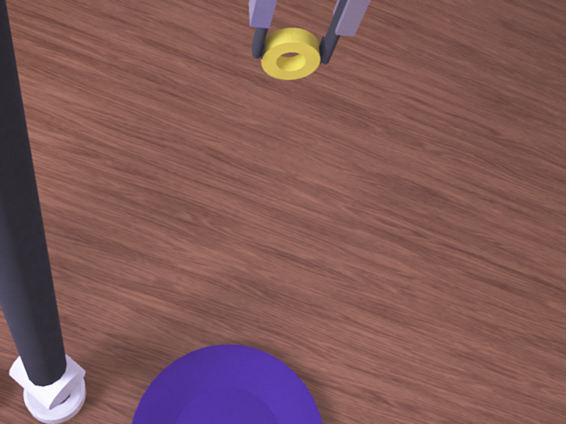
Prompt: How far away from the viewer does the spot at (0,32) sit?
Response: 0.25 m.

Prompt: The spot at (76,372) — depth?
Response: Approximately 0.68 m.

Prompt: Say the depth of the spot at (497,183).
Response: About 1.14 m.

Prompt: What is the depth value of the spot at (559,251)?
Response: Somewhere near 1.10 m.

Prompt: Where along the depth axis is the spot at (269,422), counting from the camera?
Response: Looks like 0.83 m.

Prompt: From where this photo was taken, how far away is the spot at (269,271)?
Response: The depth is 0.95 m.

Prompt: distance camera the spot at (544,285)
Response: Roughly 1.05 m from the viewpoint.

